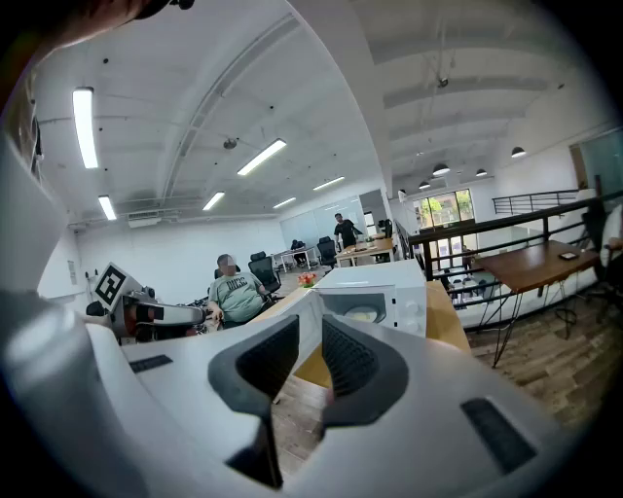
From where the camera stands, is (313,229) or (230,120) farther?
(313,229)

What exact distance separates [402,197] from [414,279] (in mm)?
1007

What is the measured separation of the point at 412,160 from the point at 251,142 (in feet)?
15.891

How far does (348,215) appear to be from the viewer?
17.536 ft

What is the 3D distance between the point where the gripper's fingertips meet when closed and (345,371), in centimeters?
4.9

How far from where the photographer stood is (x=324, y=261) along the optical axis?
3832mm

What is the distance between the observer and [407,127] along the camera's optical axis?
8.277ft

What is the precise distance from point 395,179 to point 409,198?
3.057 feet

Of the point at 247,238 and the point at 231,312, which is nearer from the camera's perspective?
the point at 231,312

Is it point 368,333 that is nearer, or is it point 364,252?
point 368,333

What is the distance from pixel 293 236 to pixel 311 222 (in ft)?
3.299

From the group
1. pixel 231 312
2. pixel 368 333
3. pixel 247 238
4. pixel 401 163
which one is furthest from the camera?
pixel 247 238

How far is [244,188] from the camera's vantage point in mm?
4456

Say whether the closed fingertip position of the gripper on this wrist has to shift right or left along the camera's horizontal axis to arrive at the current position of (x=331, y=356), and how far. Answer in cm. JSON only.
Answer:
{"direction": "right", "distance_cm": 2.0}

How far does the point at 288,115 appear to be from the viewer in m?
2.190

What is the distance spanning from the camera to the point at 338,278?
2.200ft

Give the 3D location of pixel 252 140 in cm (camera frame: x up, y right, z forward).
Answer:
(225.9, -126.9, 261.0)

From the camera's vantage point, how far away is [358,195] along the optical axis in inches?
199.19

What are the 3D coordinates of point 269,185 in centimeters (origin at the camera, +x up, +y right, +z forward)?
(209.0, -146.8, 469.8)

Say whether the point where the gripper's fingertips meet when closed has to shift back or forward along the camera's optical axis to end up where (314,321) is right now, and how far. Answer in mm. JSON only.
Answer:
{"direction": "forward", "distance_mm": 491}

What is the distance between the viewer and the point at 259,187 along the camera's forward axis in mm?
4682

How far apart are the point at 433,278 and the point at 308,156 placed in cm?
390.8

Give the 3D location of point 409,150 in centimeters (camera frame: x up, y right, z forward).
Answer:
(281.6, 283.6, 338.3)

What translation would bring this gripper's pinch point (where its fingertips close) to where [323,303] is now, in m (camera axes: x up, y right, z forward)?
(-0.227, 0.062, 0.578)

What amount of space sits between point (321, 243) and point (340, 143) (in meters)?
2.688

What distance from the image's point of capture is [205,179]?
3347 mm

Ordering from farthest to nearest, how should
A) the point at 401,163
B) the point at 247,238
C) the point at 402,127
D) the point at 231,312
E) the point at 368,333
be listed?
1. the point at 247,238
2. the point at 401,163
3. the point at 402,127
4. the point at 231,312
5. the point at 368,333
